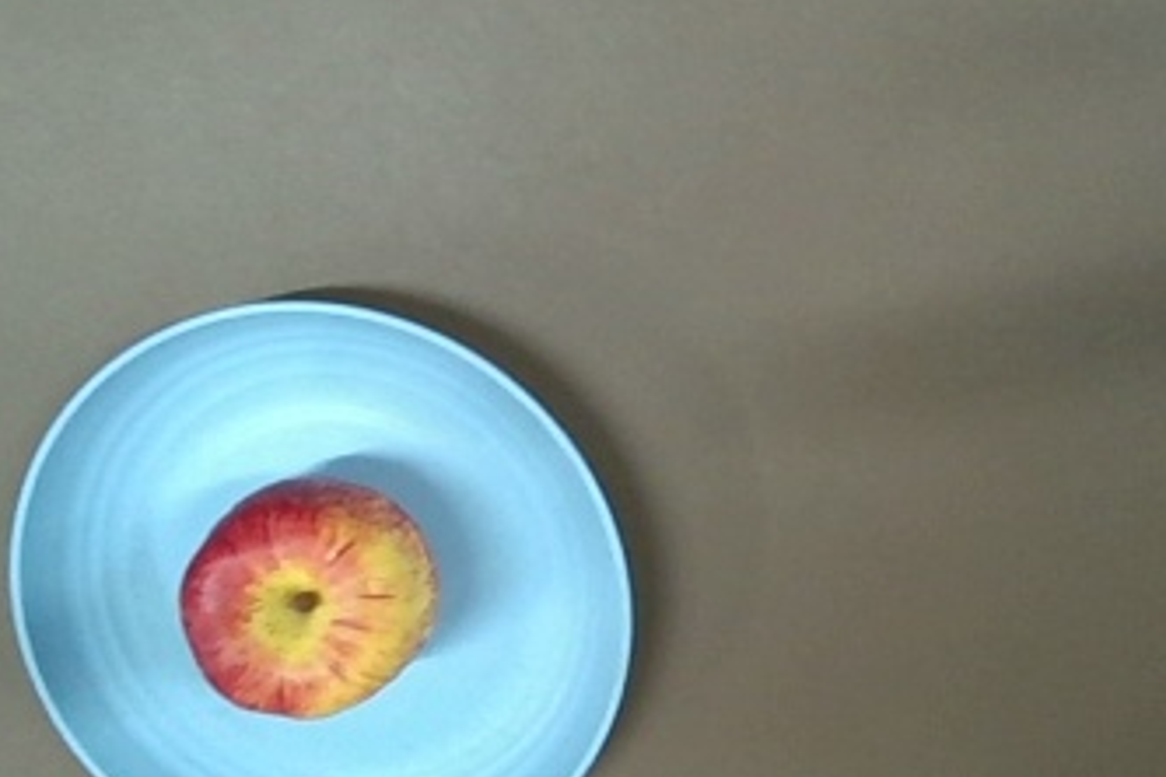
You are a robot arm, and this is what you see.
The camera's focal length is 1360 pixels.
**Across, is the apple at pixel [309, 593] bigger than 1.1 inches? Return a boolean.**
True

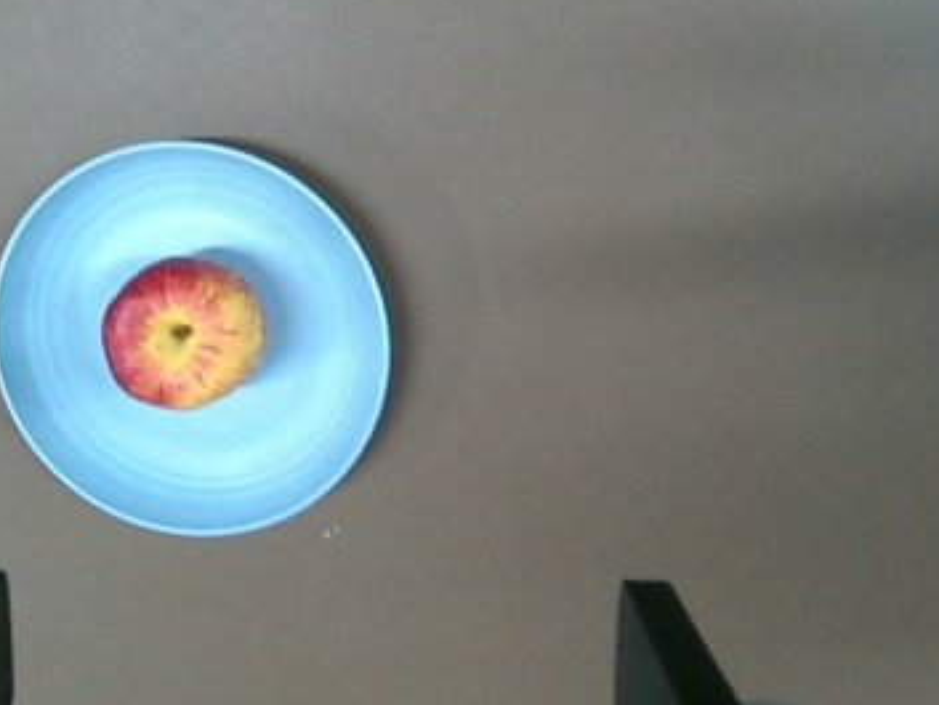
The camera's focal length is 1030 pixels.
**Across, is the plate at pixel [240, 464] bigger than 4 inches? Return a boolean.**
True

